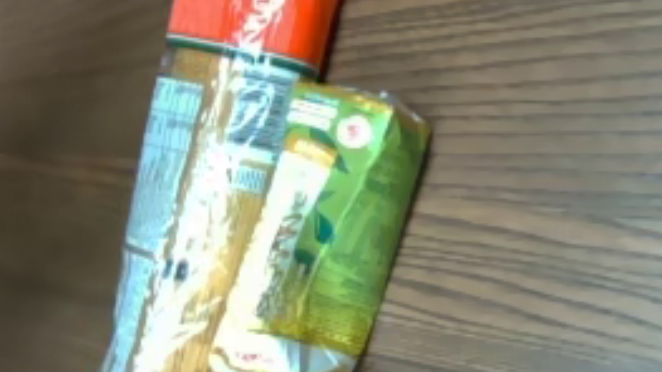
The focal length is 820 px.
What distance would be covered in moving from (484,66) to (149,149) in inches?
6.47

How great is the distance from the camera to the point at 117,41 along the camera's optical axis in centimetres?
49.6

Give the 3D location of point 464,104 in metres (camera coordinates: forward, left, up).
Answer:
(0.362, -0.061, 0.037)

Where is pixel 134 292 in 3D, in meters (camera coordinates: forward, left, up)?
(0.403, 0.089, -0.050)

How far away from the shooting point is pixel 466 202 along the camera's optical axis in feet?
1.160

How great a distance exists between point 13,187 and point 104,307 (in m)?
0.110

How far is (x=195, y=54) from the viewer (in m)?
0.400

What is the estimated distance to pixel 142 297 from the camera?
398 mm

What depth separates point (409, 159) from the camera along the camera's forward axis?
14.02 inches

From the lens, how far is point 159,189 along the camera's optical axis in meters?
0.400

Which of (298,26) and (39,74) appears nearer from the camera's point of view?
(298,26)

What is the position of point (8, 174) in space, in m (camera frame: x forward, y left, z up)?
(0.530, 0.189, 0.007)

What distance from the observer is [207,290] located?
0.383 metres

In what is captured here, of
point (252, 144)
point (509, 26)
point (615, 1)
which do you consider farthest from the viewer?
point (252, 144)

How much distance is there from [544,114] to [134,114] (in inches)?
9.51

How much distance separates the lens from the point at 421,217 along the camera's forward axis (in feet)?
1.199

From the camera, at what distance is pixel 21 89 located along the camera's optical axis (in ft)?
1.761

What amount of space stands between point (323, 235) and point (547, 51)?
12.4 cm

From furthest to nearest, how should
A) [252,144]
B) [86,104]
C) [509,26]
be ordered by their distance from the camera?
[86,104]
[252,144]
[509,26]

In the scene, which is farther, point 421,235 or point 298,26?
point 298,26

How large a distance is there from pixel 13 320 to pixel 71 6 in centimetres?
18.9

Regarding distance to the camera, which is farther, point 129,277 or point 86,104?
point 86,104

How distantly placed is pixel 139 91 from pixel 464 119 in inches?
7.99
